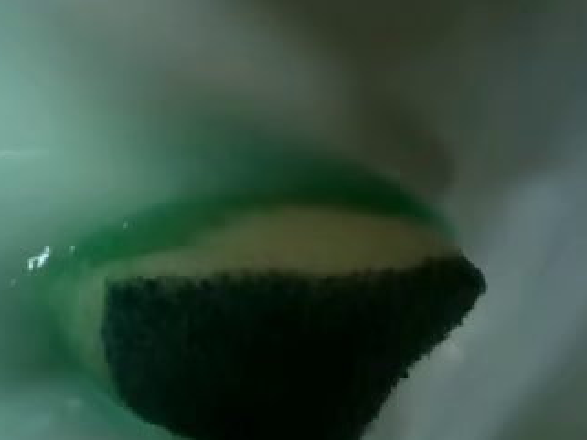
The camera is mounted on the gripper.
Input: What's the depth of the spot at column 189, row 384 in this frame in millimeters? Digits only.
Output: 66
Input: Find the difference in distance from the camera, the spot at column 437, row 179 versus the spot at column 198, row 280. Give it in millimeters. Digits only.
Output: 24
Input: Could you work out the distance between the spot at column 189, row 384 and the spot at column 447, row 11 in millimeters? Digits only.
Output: 53
